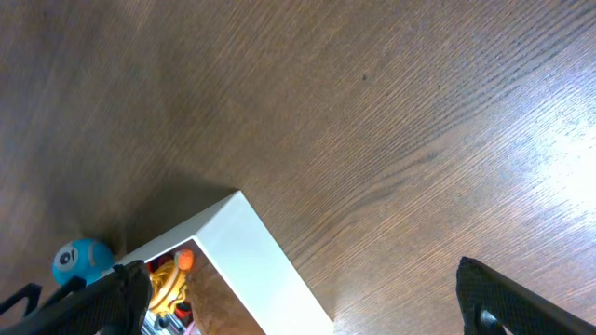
**Question:** So how much further back is pixel (345, 306) than pixel (345, 95), then, in millimeters? A rough figure will do. Number only.
**Answer:** 68

**Question:** What's the depth to pixel (467, 130), in millimeters? A rough figure will do. Number only.
**Answer:** 250

**Question:** Depth reading at pixel (396, 54), in millimeters? A rough figure will do. Number only.
**Answer:** 243

**Question:** Depth estimate for pixel (567, 299), please. Report lengths in millimeters. A rough figure will do. Number only.
**Answer:** 276

**Question:** distance pixel (345, 306) and pixel (567, 299)
Report lengths in millimeters. A rough figure will do. Number only.
**Answer:** 205

**Question:** what is distance of pixel (38, 179) to the camera
Report lengths in millimeters. A rough figure will do. Number only.
**Answer:** 367

